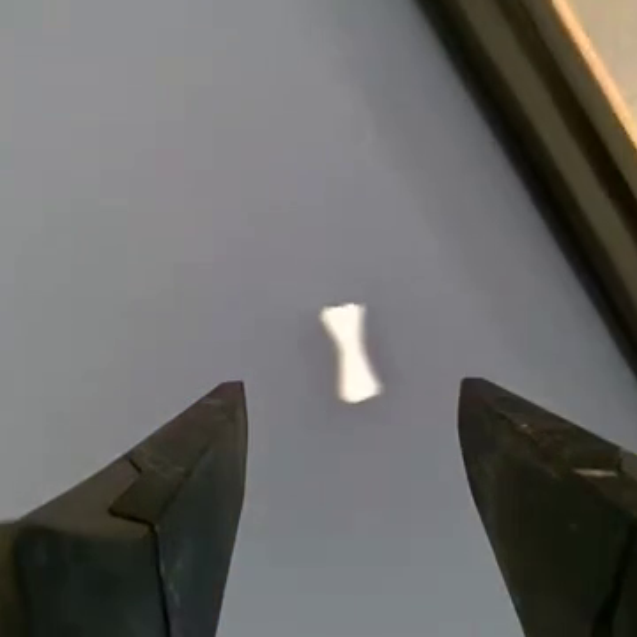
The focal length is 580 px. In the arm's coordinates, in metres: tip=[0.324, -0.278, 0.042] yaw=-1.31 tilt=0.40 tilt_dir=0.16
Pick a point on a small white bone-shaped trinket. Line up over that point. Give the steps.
Small white bone-shaped trinket: pixel (347, 354)
Going straight down, the gripper lands at: (325, 394)
Error right in the image ~ 0.005 m
Error up in the image ~ 0.011 m
Image right, in the arm's axes = (cos(yaw), sin(yaw)) = (cos(-1.31), sin(-1.31)) = (0.258, -0.966)
Image up, in the arm's axes = (-sin(yaw), cos(yaw)) = (0.966, 0.258)
Move = error right * image right + error up * image up = 0.005 * (0.258, -0.966) + 0.011 * (0.966, 0.258) = (0.012, -0.002) m
Goal = tip + move = (0.324, -0.278) + (0.012, -0.002) = (0.336, -0.280) m
Length of the move = sqrt(0.012**2 + (-0.002)**2) = 0.012 m
Lined up already (within 0.02 m)? 0.012 < 0.02, so yes
